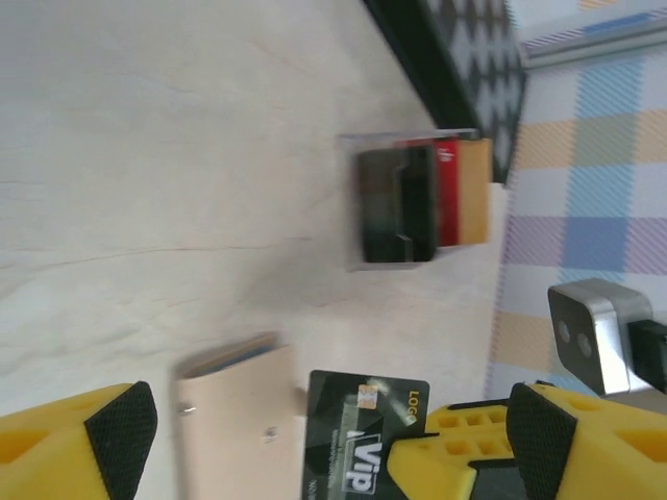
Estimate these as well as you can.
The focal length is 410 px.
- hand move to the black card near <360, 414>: 1.4 centimetres to the right, 7.4 centimetres down and 6.5 centimetres forward
